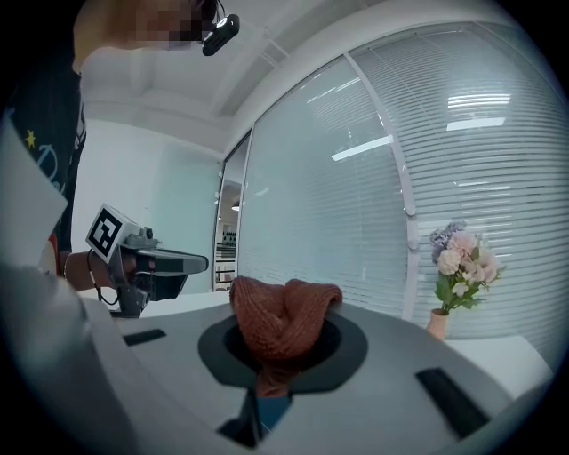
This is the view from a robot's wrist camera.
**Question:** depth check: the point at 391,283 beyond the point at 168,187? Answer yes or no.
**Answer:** no

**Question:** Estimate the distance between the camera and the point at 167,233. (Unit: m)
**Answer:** 1.34

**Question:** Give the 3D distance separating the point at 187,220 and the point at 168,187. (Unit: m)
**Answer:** 0.49

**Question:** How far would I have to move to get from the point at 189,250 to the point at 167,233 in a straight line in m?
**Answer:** 0.36

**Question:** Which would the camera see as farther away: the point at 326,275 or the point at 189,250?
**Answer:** point at 189,250

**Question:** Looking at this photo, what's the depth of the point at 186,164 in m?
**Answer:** 1.48

